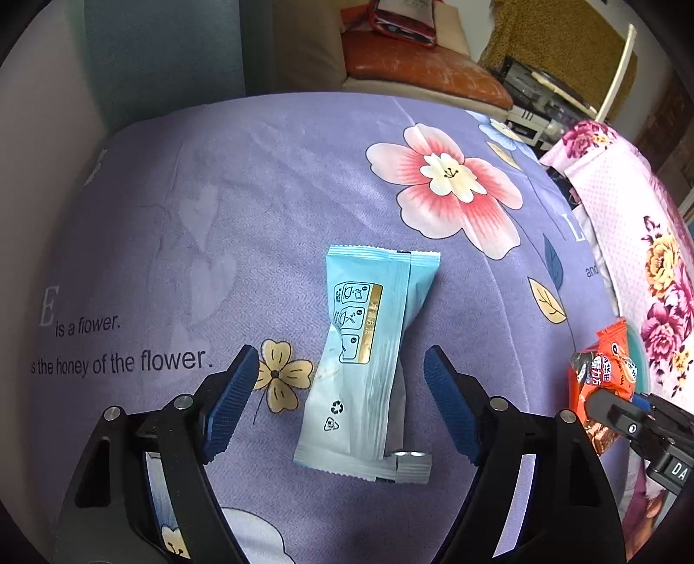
Question: Is the distance from the camera to the purple flowered cloth at <260, 195> greater than the distance to the orange cushion at <412, 74>?
Options: No | Yes
Answer: No

Question: Is the distance from the camera to the light blue wrapper at <369, 356> greater than the distance to pixel <152, 91>?
Options: No | Yes
Answer: No

Question: Is the distance from the camera to pixel <273, 495> greater than the distance to pixel <244, 96>?
Options: Yes | No
Answer: No

Question: Is the distance from the camera to pixel <322, 459> greater than the distance to pixel <338, 142>?
Options: No | Yes
Answer: No

Question: Is the distance from the camera to pixel <237, 463> greater than the distance to pixel <222, 322>?
Options: Yes | No
Answer: No

